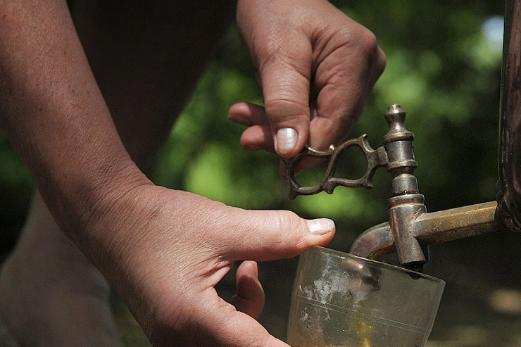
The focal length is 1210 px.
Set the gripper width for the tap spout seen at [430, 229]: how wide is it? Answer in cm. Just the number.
1.6

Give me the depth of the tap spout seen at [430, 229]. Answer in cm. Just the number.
67.0

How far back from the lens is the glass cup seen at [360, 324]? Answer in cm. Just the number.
65.5

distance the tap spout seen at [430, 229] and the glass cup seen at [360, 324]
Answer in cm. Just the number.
6.6

